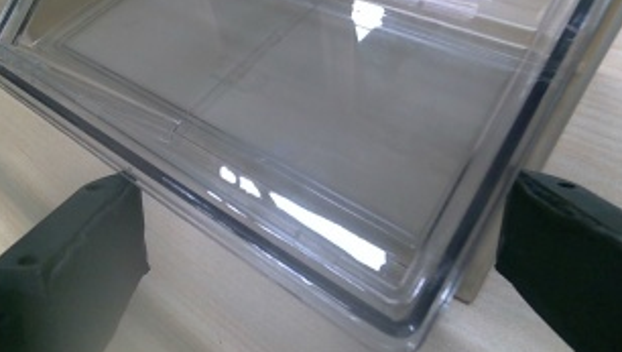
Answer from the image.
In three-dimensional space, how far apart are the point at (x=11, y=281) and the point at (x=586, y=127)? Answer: 20.1 cm
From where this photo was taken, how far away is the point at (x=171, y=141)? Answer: 19.8 cm
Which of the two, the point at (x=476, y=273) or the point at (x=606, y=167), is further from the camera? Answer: the point at (x=606, y=167)
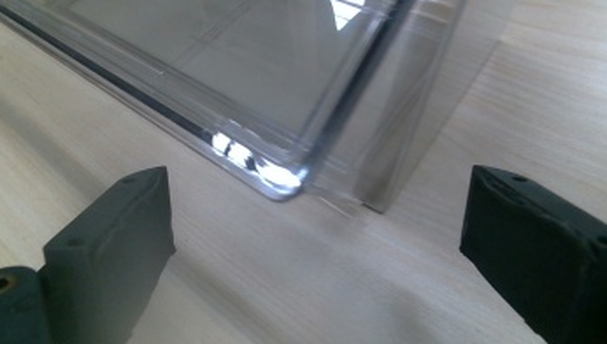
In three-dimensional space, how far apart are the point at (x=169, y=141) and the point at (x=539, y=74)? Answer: 18.9 cm
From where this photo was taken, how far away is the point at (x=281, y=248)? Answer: 15.4 cm
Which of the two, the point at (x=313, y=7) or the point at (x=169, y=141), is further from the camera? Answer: the point at (x=313, y=7)
